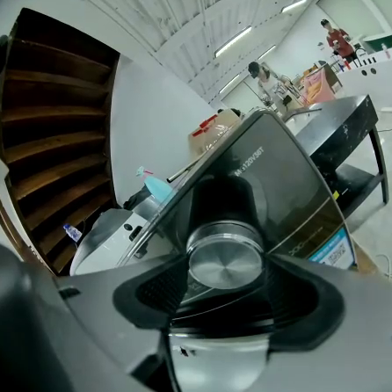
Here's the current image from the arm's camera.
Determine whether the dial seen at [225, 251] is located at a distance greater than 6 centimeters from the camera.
yes
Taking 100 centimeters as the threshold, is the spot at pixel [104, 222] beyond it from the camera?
no
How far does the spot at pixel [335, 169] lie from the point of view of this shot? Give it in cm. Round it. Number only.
36
